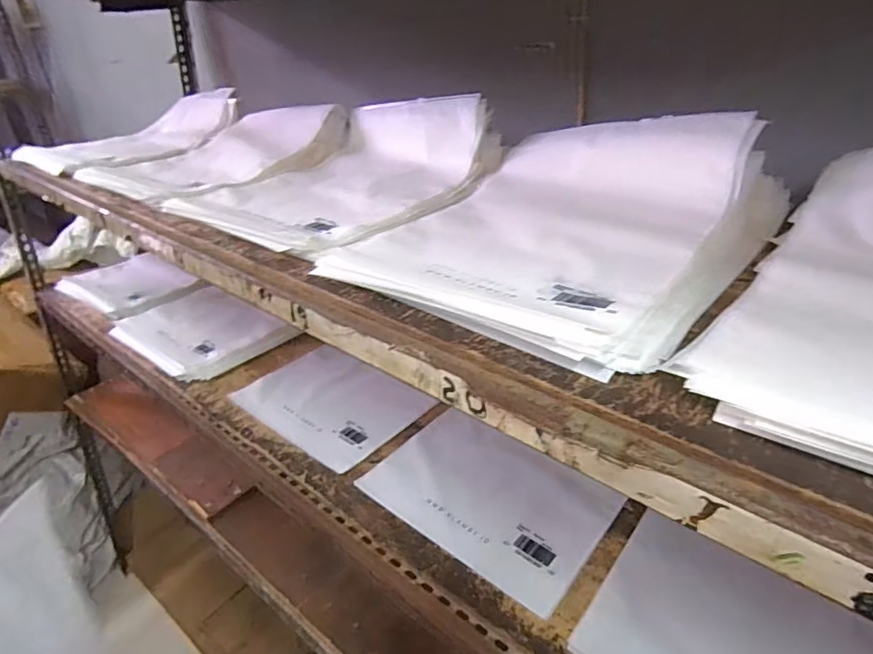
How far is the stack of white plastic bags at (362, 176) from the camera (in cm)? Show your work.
Opposite edges: (175, 215), (482, 95)
Real size ≈ 45.6 cm
Size in the image = √((482 − 175)² + (215 − 95)²) = 330 px
Focal length ≈ 520 px
Depth = focal length × real size ÷ size in the image = 520 × 45.6 ÷ 330 = 71.9 cm
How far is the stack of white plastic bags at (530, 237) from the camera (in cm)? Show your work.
Opposite edges: (313, 271), (781, 225)
Real size ≈ 47.4 cm
Size in the image = √((781 − 313)² + (271 − 225)²) = 470 px
Depth = focal length × real size ÷ size in the image = 520 × 47.4 ÷ 470 = 52.4 cm
